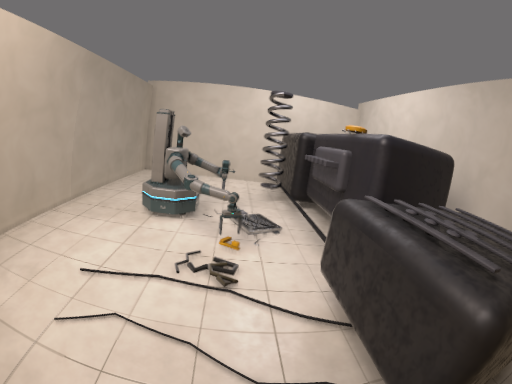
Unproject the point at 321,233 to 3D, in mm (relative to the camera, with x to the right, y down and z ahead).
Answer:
(487, 309, 1690)

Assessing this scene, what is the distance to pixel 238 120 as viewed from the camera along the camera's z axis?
4.079m

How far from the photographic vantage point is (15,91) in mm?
960

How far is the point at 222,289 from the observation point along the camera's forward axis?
3.711 feet

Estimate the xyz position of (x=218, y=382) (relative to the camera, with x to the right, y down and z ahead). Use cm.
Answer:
(-12.6, 64.2, 60.6)

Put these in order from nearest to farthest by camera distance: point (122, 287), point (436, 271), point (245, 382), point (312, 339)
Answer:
point (436, 271) < point (245, 382) < point (312, 339) < point (122, 287)

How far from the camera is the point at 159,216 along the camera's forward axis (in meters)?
2.010

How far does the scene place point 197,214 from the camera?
2.220 meters

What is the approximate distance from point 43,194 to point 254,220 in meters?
2.015

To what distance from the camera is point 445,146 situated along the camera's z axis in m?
2.053

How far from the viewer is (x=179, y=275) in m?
1.209

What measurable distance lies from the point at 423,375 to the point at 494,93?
253.2cm

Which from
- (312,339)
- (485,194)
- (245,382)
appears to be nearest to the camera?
(245,382)

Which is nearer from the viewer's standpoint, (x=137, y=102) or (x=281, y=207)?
(x=281, y=207)

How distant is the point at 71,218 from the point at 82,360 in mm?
1473

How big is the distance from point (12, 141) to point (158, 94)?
313.6cm

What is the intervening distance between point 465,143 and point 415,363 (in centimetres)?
245.2

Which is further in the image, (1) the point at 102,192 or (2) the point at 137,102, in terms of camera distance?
(2) the point at 137,102

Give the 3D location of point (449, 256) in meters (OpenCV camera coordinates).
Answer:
(0.516, 0.172, 0.463)

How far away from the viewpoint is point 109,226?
1609 mm

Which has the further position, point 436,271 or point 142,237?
point 142,237

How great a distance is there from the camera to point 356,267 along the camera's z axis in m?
0.775

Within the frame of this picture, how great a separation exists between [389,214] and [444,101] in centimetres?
237.4
